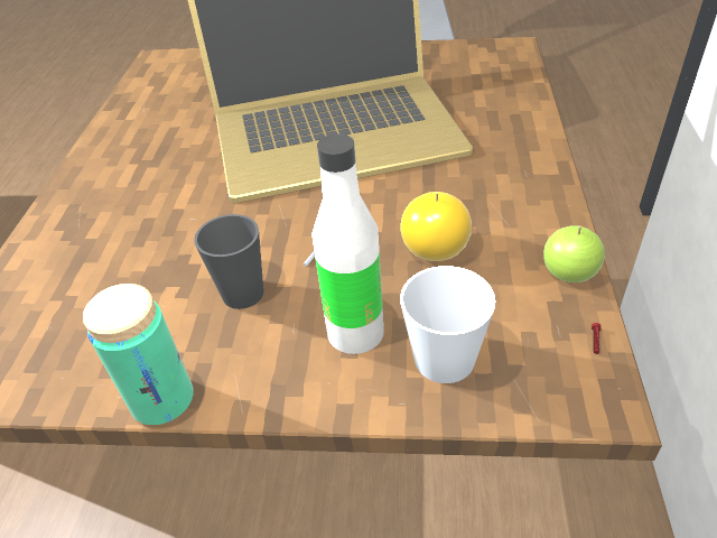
Q1. From the camera, how far is the jar @ (x=138, y=353) in cm? No need to be exact. Write numbers in words.
A1. Fifty-two centimetres.

Q2. Work out how far the jar @ (x=138, y=353) is from the cup @ (x=446, y=311). (Unit: cm) No need to be exact. Write numbers in words.
A2. Twenty-nine centimetres.

Q3. What's the camera's distance to the bottle @ (x=346, y=252) in cm? No need to be exact. Write numbers in words.
A3. Fifty-four centimetres.

Q4. Quick sanity check: the cup @ (x=446, y=311) more than 25 centimetres out from the camera?
A4. Yes.

